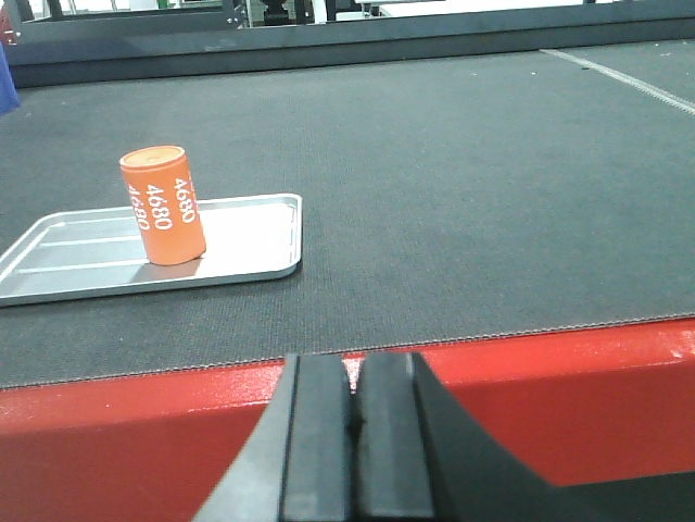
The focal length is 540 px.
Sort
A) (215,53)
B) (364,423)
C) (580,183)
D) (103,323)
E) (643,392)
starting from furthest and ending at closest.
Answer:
(215,53) > (580,183) > (103,323) > (643,392) > (364,423)

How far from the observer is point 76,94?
0.983m

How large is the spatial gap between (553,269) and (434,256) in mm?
83

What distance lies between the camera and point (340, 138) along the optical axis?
2.238 feet

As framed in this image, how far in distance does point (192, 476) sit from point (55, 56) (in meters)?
1.018

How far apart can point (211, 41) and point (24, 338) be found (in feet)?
2.786

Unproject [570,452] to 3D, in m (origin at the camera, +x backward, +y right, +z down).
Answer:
(-0.289, 0.118, 0.112)

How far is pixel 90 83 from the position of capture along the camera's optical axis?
1.065m

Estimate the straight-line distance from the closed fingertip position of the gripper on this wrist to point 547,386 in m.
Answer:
0.189

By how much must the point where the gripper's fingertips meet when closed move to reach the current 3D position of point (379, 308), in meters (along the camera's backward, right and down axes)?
(-0.230, 0.020, 0.013)

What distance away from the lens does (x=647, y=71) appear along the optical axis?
872 millimetres

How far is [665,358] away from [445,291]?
0.130 meters

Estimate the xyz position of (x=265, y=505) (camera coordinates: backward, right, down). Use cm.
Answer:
(-7.3, -1.1, 3.5)

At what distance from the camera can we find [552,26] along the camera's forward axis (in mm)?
1089

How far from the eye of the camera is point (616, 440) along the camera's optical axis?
0.287 m

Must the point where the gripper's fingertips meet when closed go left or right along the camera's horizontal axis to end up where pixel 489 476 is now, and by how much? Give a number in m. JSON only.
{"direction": "right", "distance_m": 0.020}

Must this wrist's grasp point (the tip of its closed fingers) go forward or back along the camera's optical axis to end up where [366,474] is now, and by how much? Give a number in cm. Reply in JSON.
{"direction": "back", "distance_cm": 4.0}

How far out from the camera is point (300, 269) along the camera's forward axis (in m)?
0.402

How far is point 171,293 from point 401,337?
17.1cm

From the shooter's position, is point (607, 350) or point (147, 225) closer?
point (607, 350)

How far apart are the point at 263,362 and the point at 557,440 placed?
6.48 inches

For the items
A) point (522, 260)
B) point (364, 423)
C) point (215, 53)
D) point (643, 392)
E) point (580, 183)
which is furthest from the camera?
point (215, 53)

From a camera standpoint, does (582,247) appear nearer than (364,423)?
No

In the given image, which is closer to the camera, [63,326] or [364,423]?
[364,423]

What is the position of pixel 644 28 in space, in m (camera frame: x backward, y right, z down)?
(-1.091, 0.592, -0.428)

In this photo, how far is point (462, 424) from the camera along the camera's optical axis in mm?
91

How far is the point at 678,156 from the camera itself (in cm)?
55.0
